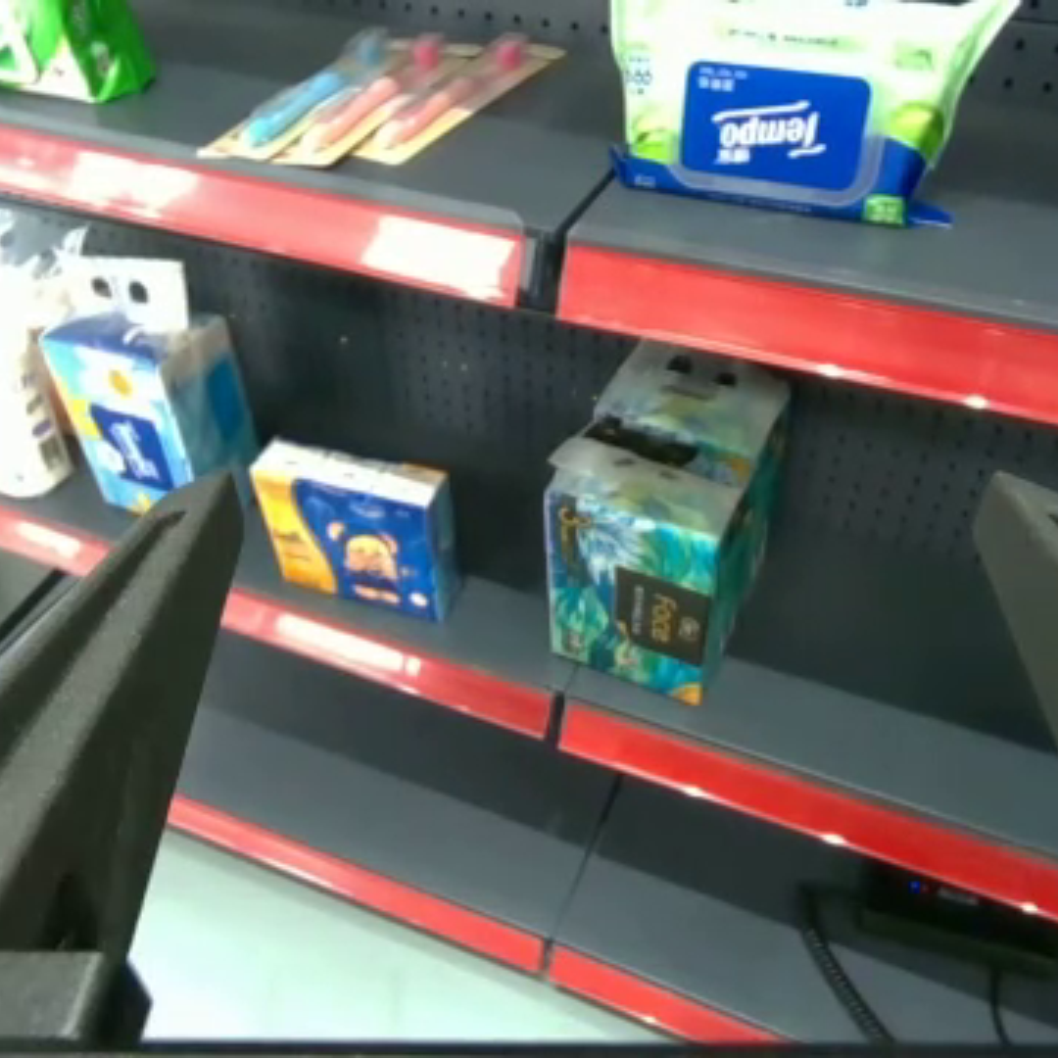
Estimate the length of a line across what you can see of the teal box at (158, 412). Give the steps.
Real span: about 14.3 cm
Edges: (79, 434), (241, 390)
Span in pixels = sqrt((241 - 79)^2 + (434 - 390)^2) = 168 px
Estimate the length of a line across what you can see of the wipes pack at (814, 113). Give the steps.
Real span: about 16.4 cm
Edges: (627, 113), (953, 113)
Span in pixels = 953 - 627 = 326 px
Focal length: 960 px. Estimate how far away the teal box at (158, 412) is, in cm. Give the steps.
Distance from the camera = focal length * real span / span in pixels = 960 * 14.3 / 168 = 81.7 cm
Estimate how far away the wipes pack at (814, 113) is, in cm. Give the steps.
Distance from the camera = focal length * real span / span in pixels = 960 * 16.4 / 326 = 48.3 cm
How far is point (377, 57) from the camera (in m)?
0.663
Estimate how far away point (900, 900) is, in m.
0.973
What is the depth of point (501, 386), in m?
0.887
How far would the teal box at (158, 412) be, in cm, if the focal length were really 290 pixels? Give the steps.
Distance from the camera = focal length * real span / span in pixels = 290 * 14.3 / 168 = 24.7 cm
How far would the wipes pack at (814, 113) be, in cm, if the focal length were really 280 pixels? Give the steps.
Distance from the camera = focal length * real span / span in pixels = 280 * 16.4 / 326 = 14.1 cm
